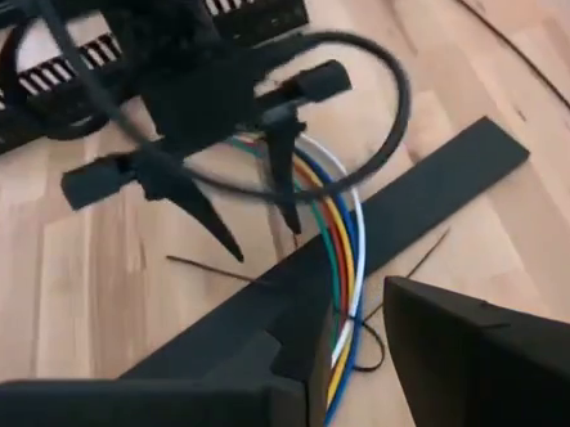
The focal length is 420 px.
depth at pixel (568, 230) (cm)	28.8
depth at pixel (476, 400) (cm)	5.6
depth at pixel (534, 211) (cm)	30.1
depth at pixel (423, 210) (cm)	32.1
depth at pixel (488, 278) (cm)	29.0
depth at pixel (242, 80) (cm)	22.4
